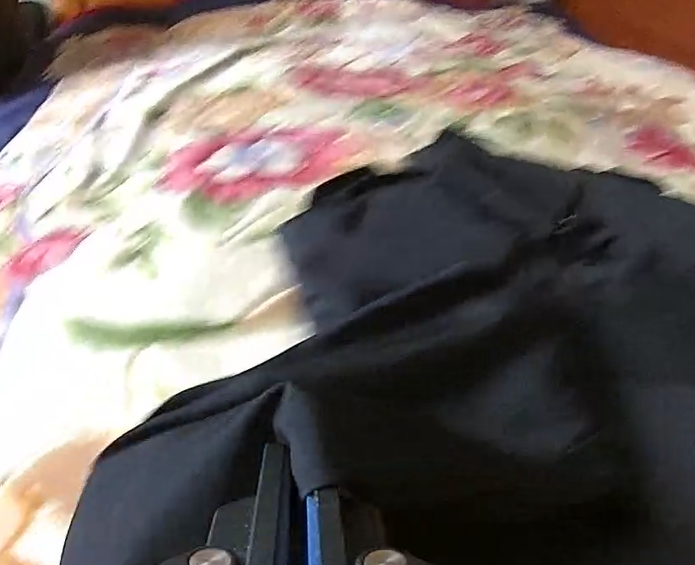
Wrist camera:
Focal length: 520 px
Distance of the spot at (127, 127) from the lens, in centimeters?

Maybe 60.4 cm.

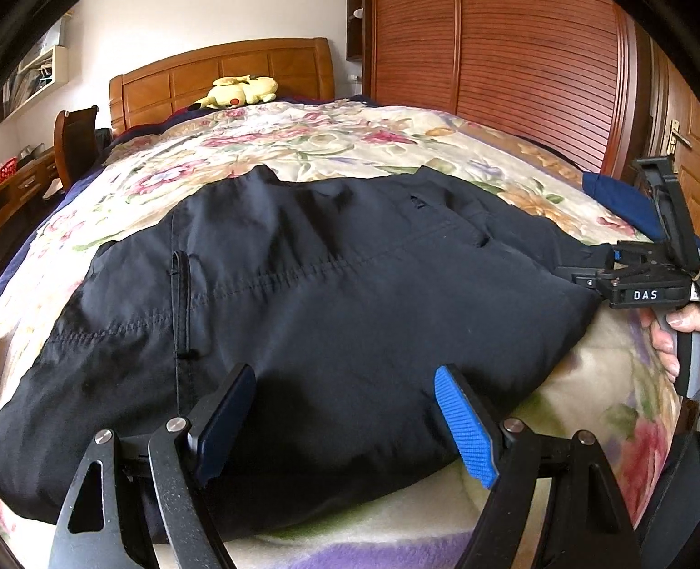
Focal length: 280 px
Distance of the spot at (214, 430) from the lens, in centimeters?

Maybe 6.8 cm.

